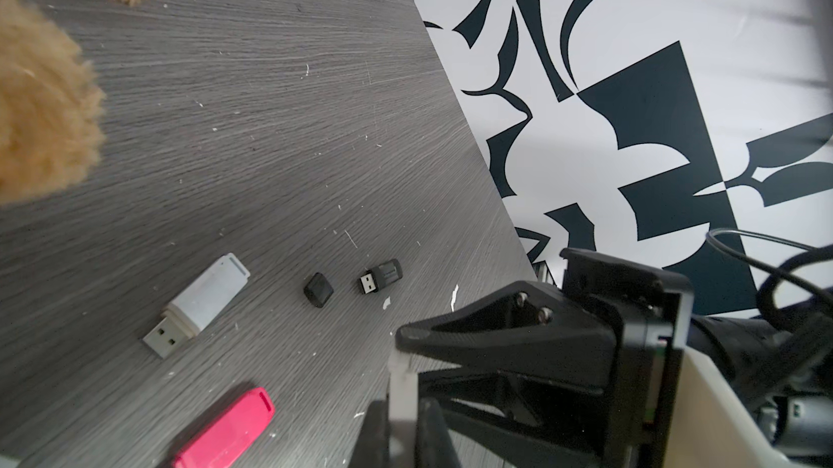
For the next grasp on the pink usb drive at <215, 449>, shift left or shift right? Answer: left
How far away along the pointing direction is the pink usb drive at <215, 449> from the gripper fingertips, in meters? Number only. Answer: 0.027
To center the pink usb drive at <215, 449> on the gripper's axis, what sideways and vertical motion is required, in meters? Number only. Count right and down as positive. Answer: [-0.078, 0.055]
